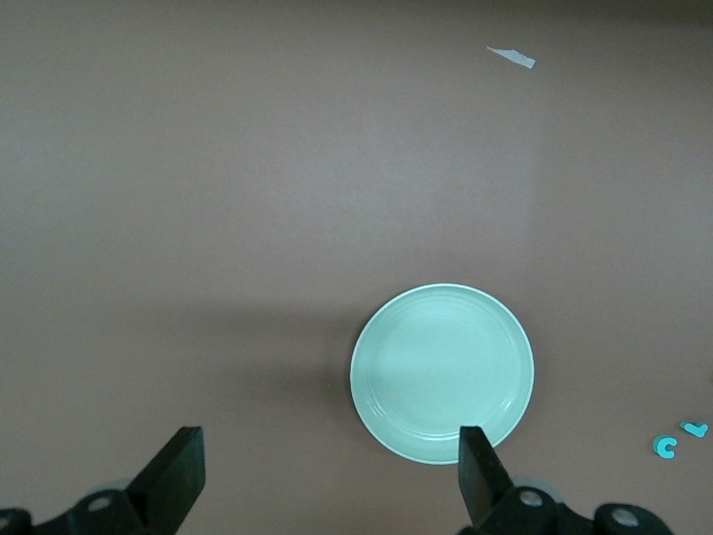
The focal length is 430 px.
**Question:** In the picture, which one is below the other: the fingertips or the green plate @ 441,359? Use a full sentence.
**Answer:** In the picture, the fingertips are below the green plate @ 441,359.

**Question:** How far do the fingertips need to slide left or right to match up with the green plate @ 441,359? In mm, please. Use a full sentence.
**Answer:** Lining my fingers up with the green plate @ 441,359 takes a sideways move of 100 millimeters to the right.

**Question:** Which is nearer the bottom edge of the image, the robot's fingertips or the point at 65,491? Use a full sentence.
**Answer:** The point at 65,491 is nearer the bottom of the image than the robot's fingertips.

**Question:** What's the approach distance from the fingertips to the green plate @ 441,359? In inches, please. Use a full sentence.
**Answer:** In the gripper's forward direction, the gap from the tips to the green plate @ 441,359 measures 12.2 inches.

